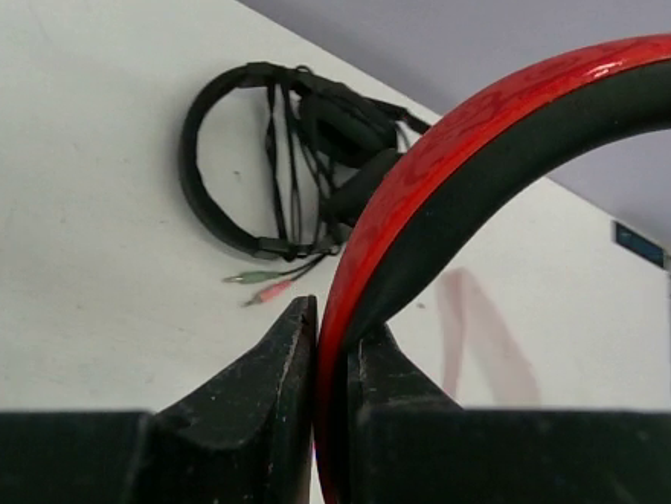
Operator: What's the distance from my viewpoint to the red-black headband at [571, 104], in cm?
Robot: 10.0 cm.
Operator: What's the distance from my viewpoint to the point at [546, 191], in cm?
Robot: 70.1 cm.
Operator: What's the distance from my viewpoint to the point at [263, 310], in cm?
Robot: 48.4 cm.
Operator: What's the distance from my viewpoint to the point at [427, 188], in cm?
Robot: 10.4 cm.
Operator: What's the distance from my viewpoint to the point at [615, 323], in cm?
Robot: 69.6 cm.
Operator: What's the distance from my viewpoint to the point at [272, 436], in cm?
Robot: 7.0 cm.
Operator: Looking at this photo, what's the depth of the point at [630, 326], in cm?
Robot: 71.0 cm.
